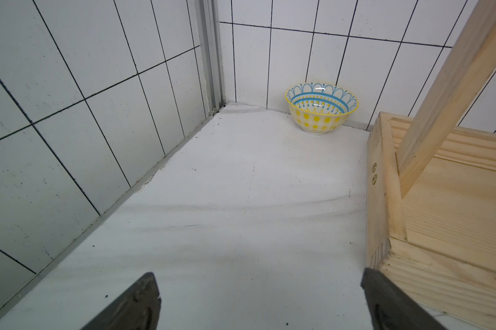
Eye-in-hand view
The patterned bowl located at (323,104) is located 33.3 centimeters from the end effector's fingertips.
